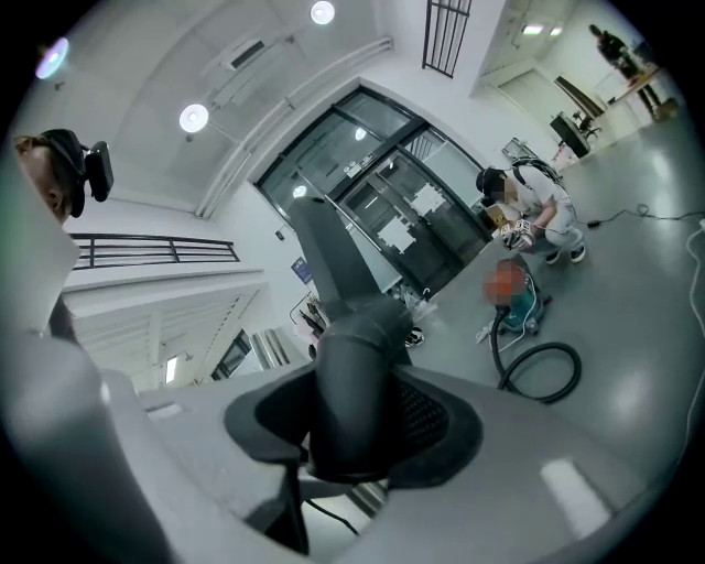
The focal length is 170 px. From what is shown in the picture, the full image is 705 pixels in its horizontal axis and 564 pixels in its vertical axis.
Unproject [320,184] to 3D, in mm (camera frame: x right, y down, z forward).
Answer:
(-698, -2040, 3158)

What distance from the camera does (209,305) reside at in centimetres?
257.5

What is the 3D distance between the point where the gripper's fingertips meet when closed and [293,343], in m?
3.465

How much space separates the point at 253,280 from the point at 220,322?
1699 millimetres

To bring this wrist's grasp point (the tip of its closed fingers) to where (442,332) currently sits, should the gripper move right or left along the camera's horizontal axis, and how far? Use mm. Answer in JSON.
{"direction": "right", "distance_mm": 1043}

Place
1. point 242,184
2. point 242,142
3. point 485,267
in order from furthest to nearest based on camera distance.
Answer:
point 242,184
point 242,142
point 485,267

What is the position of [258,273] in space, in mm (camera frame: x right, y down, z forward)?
(-1916, -161, 3084)

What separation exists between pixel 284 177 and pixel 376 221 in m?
2.405

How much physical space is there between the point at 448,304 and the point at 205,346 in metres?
5.460

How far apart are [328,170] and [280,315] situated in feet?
10.458

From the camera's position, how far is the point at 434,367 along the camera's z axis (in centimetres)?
137.0

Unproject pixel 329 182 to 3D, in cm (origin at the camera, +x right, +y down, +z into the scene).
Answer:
(-48.3, -205.4, 311.3)

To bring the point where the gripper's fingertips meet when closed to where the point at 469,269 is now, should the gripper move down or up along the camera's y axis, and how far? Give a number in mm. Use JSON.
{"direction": "up", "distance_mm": 261}

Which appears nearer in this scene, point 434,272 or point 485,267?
point 485,267

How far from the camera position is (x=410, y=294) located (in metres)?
2.703

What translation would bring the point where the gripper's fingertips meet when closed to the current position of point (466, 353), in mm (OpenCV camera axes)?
(964, 551, 1077)

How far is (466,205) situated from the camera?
8.398ft

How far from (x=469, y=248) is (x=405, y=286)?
4.636ft

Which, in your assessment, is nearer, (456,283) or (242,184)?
(456,283)

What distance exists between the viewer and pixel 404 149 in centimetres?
267.6

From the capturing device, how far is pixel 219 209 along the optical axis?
10.425 ft

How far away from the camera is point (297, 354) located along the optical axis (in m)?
3.033

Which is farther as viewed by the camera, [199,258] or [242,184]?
[242,184]

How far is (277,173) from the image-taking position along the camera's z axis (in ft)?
10.938

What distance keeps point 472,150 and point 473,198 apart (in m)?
0.963

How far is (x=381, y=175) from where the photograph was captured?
2858 millimetres

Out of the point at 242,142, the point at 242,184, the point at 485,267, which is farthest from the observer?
the point at 242,184
